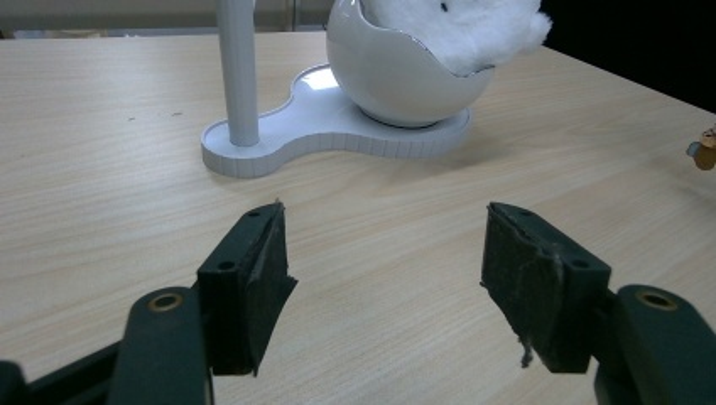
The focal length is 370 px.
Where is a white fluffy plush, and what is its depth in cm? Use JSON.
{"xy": [475, 31], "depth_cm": 26.5}
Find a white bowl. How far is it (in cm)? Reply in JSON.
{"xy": [394, 80], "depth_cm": 25.1}
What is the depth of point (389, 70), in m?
0.247
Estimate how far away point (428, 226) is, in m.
0.231
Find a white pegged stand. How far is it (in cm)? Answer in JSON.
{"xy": [320, 122], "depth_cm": 28.9}
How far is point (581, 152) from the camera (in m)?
0.342
